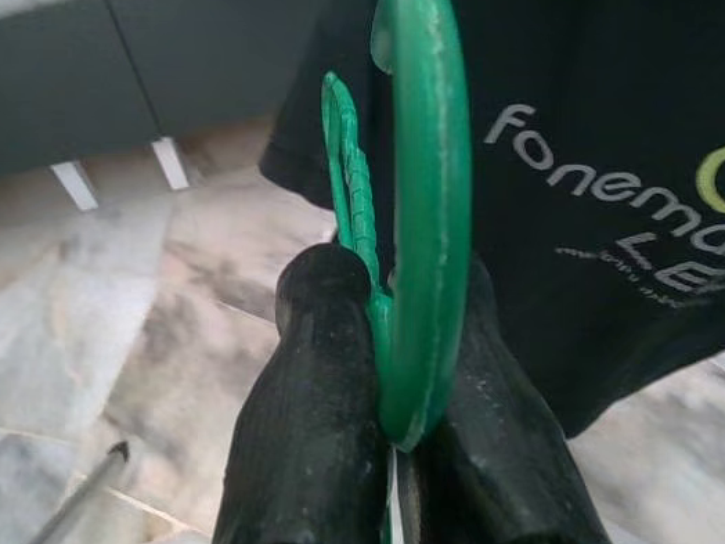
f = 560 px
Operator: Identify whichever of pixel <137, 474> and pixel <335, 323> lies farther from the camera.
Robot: pixel <137, 474>
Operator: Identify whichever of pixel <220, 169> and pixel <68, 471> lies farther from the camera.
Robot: pixel <220, 169>
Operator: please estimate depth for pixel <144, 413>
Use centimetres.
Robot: 91.1 centimetres
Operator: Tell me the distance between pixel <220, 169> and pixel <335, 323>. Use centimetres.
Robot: 118.5 centimetres
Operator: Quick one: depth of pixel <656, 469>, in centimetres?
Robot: 83.8 centimetres
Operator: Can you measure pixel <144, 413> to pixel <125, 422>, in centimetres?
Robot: 3.4 centimetres
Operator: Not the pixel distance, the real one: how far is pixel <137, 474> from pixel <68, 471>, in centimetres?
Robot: 11.7 centimetres
